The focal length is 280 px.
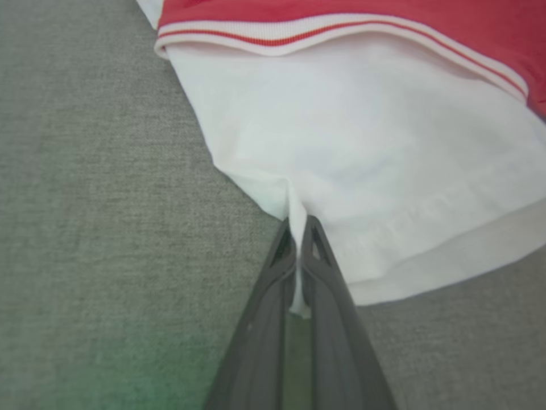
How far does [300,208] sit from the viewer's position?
0.326ft

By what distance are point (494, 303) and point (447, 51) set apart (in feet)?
0.35

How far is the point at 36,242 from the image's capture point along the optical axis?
0.10 m

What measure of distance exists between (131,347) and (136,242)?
3.3 centimetres

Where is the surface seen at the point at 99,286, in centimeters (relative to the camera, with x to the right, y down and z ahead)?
(-5.6, 2.6, 9.1)

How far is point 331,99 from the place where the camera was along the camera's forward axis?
0.395ft

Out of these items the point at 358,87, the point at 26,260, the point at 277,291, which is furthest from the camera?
the point at 358,87

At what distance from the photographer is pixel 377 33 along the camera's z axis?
123 mm

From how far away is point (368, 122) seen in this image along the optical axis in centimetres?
11.6

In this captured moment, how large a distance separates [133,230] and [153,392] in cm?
5.1

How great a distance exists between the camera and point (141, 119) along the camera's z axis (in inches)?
4.58

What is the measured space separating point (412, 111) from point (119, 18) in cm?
15.0

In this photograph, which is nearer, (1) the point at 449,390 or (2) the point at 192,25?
(1) the point at 449,390

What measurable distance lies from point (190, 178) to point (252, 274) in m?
0.04

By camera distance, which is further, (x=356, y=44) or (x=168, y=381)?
(x=356, y=44)

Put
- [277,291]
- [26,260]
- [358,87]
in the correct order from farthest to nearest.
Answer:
1. [358,87]
2. [26,260]
3. [277,291]

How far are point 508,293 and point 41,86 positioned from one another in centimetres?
20.8

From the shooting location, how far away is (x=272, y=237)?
0.10 m

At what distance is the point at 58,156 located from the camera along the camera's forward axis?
0.11 m

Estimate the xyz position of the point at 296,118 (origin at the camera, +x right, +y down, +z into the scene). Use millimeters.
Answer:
(10, -36, 117)

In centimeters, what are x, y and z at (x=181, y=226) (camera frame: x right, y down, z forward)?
(-3.2, 0.8, 9.9)

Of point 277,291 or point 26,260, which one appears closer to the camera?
point 277,291

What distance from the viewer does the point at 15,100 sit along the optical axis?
0.12 meters
